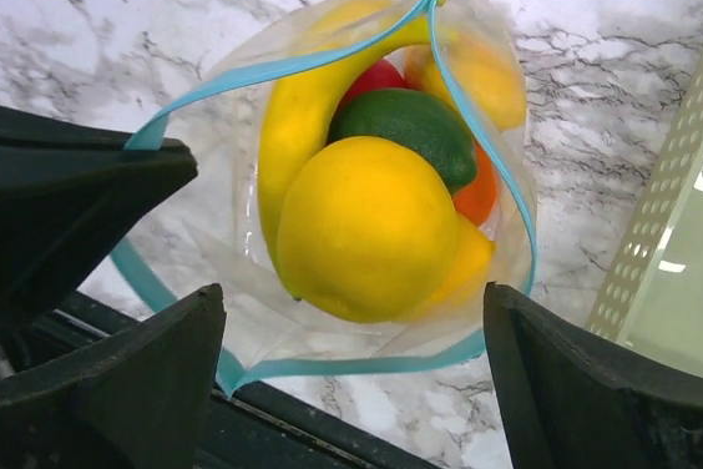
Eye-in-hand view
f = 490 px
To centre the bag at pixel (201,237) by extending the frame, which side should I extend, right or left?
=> left
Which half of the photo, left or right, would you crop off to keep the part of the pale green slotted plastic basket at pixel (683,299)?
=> left
